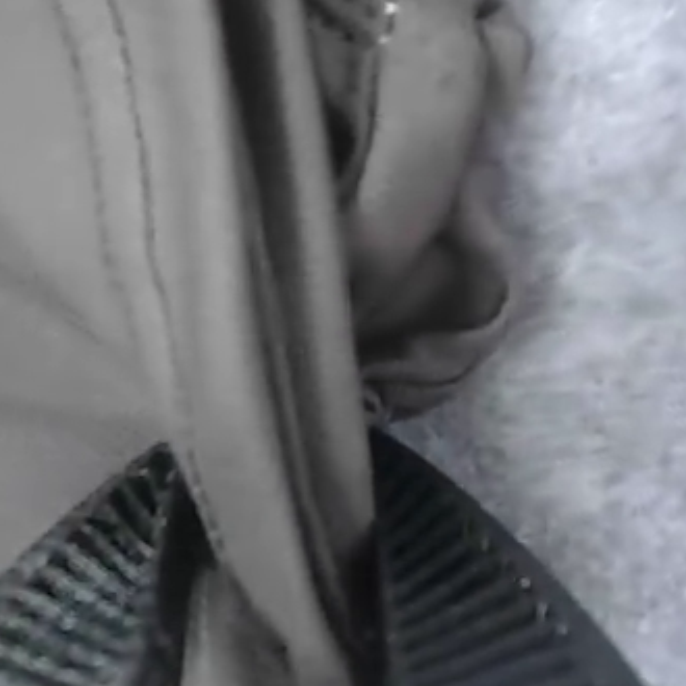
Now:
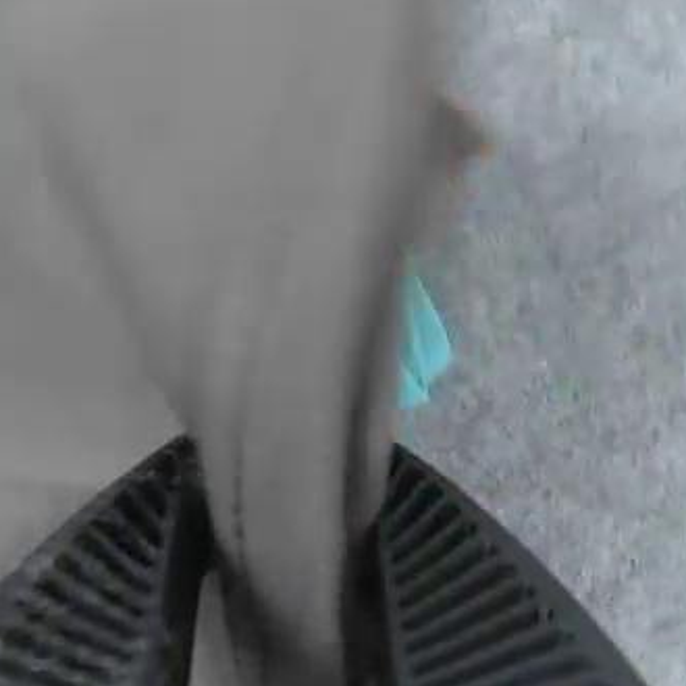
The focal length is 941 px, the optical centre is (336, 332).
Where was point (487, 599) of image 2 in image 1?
on the gripper
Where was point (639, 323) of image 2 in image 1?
out of view
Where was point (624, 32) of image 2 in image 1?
out of view
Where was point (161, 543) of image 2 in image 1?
on the gripper
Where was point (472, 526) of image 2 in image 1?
on the gripper
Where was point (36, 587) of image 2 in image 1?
on the gripper
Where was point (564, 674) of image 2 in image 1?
on the gripper
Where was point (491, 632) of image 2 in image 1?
on the gripper
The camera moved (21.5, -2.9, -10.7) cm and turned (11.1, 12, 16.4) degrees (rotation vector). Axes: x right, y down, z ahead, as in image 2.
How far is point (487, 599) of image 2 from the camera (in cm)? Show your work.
In image 1: it moves with the camera, so can't triangulate
Depth by eye: about 8.0 cm
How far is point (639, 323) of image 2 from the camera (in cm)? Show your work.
In image 1: out of view, so can't triangulate
Depth by eye: about 25.5 cm
